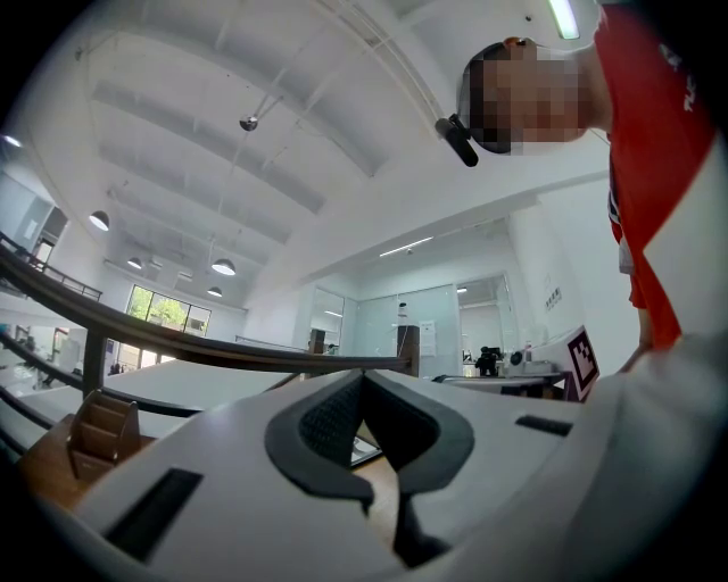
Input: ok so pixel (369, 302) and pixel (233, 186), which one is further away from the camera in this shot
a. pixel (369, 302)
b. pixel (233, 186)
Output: a
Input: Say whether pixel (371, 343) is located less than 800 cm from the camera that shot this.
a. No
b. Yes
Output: b
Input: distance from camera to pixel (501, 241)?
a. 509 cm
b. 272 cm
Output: b
